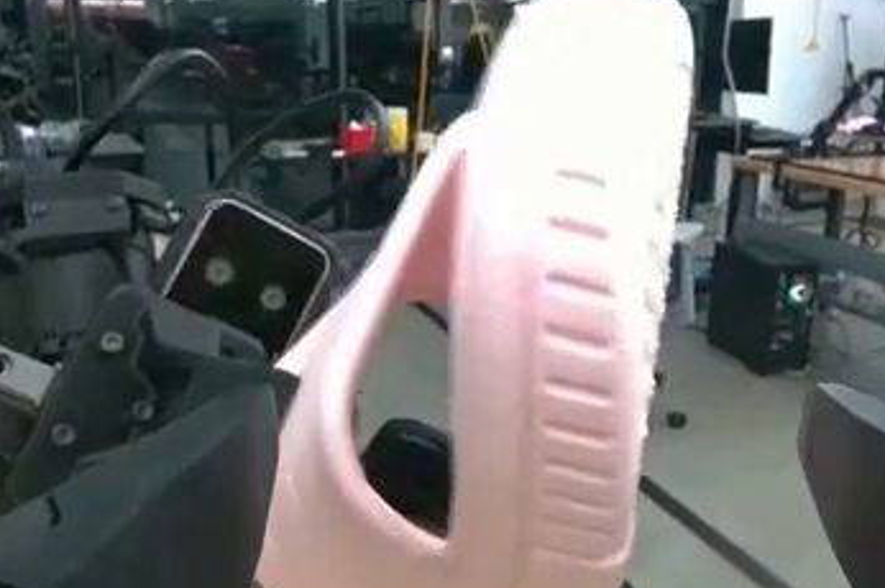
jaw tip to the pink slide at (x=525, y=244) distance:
2.3 cm.
